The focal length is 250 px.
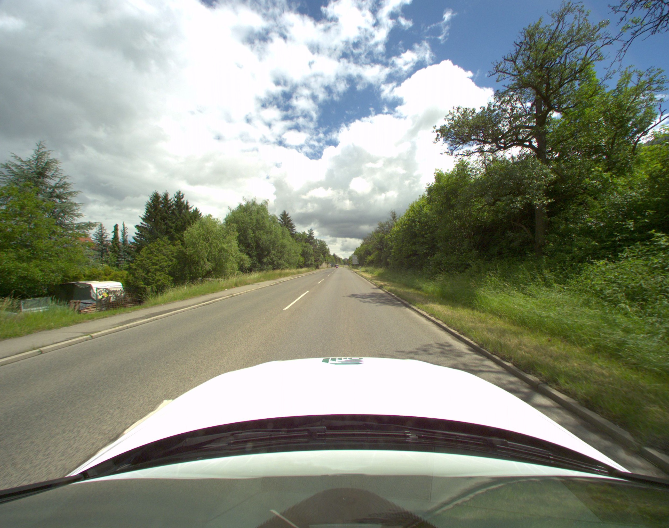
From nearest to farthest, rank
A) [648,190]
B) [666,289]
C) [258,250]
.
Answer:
[666,289]
[648,190]
[258,250]

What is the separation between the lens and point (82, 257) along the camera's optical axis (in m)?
19.6

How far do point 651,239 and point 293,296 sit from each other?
42.1 feet

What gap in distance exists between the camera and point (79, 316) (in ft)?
27.2

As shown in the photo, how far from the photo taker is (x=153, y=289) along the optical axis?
64.0 feet

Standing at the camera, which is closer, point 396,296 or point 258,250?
point 396,296

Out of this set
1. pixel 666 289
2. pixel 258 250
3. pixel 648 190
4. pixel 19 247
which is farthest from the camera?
pixel 258 250

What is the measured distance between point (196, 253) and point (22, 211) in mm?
10415

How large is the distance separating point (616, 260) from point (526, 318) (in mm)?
4670

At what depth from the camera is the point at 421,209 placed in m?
18.0

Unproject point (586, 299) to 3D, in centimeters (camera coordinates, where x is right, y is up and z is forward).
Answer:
(631, -93, 638)

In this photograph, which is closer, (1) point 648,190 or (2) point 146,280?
(1) point 648,190

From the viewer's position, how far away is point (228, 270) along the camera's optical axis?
2184cm

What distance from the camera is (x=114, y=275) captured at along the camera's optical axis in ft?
79.1

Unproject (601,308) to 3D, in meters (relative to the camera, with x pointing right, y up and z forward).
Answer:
(5.45, -0.94, 5.20)

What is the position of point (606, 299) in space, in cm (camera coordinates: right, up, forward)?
(663, -90, 621)

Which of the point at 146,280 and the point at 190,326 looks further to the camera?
the point at 146,280

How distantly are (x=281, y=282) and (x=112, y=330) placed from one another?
18.3 meters

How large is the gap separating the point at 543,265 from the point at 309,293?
10.1 meters

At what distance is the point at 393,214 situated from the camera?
43.2 metres

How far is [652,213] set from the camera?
7863 millimetres

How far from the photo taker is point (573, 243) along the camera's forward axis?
9211mm

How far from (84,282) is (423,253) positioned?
28006mm
